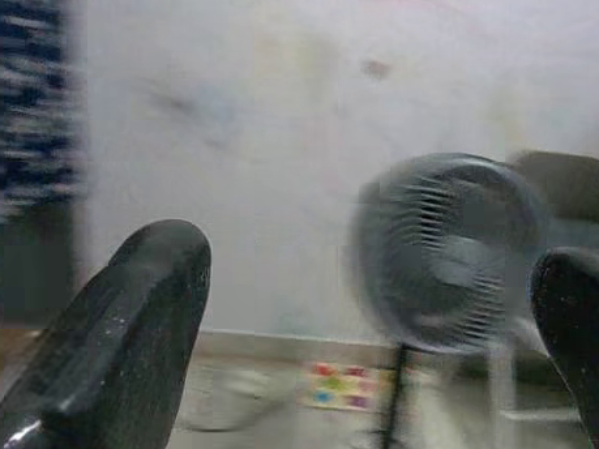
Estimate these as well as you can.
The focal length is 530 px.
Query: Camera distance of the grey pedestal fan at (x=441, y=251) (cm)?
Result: 63.1 cm from the camera.
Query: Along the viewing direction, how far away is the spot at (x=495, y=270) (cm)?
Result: About 63.8 cm from the camera.
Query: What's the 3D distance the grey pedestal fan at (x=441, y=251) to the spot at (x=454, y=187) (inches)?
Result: 3.1 in
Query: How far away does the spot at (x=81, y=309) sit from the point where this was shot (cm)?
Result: Roughly 6.8 cm.
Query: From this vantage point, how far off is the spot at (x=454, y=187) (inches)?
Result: Approximately 24.6 in.
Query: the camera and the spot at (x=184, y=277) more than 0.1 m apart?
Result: nope
